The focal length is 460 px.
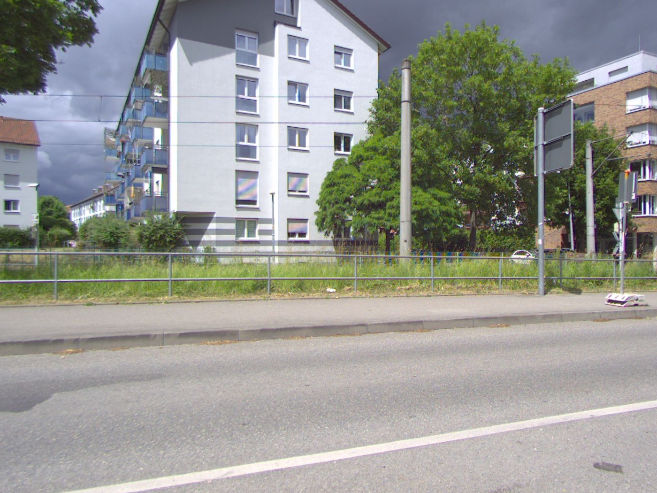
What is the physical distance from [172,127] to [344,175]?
10.1 metres

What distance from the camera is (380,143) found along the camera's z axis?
82.6ft

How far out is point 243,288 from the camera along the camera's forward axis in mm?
10362

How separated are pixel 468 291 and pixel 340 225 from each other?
63.0 ft

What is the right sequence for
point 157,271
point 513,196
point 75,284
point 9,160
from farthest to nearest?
point 9,160
point 513,196
point 157,271
point 75,284

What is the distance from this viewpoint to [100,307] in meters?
7.81

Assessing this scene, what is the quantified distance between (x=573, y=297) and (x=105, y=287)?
33.5 feet

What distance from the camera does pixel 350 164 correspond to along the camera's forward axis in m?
25.7

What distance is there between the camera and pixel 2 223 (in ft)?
155

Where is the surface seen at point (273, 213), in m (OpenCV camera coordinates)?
(-3.33, -1.94, 28.13)

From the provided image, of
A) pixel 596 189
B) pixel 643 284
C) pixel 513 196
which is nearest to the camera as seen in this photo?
pixel 643 284

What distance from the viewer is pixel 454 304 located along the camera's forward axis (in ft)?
29.2

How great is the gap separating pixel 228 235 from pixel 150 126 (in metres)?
14.3

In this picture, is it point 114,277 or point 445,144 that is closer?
point 114,277

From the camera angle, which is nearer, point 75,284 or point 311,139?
point 75,284

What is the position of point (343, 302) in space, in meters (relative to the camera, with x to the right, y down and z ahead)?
(0.30, 1.04, 9.06)

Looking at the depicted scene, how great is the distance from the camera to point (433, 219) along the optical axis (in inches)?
948

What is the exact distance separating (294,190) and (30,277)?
20.7 metres

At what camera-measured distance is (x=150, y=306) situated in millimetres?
8168

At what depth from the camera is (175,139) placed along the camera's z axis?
83.9ft

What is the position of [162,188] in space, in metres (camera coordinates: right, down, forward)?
(-10.82, -3.64, 30.07)

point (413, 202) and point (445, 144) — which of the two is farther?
point (445, 144)

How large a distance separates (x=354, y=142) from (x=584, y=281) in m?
17.5
